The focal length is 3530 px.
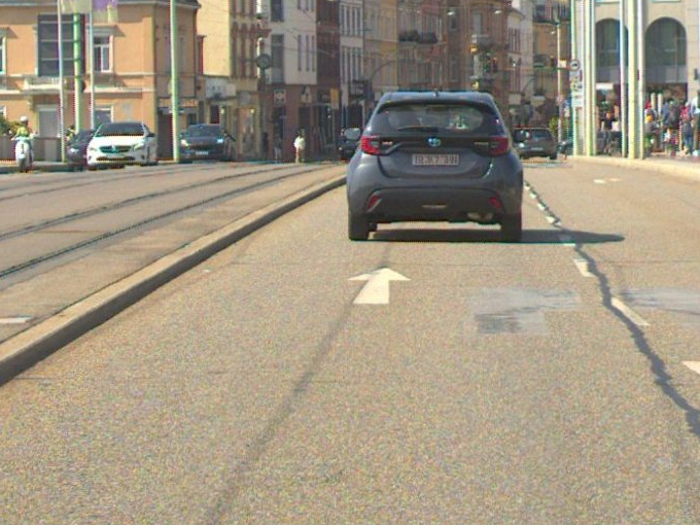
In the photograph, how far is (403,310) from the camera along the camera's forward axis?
77.7ft

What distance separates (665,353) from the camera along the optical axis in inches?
791

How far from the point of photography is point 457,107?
1342 inches

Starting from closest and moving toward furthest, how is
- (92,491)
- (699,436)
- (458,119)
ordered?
(92,491) → (699,436) → (458,119)

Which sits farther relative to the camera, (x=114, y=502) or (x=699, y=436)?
(x=699, y=436)

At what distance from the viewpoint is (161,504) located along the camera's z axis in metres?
12.8

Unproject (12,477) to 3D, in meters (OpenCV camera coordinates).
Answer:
(-1.30, 0.82, 13.61)

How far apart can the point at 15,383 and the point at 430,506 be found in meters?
4.87

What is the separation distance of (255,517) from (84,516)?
0.61 meters

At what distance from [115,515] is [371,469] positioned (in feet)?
6.19

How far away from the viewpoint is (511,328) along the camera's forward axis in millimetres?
21930

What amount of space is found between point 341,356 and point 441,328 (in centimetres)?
249

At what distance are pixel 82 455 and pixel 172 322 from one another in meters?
7.83

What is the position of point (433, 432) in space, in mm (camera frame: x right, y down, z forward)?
(364, 739, 15411)

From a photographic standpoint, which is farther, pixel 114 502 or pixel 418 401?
pixel 418 401

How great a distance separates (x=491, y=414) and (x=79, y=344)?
160 inches

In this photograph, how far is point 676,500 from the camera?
13089mm

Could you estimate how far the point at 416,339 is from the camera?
2108cm

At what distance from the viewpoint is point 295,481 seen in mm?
13531

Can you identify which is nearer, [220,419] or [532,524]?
[532,524]

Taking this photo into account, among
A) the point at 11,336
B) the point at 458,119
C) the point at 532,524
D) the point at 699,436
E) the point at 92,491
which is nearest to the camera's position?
the point at 532,524

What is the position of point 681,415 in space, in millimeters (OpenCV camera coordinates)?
(1538, 703, 16385)

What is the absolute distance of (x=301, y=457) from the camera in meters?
14.5
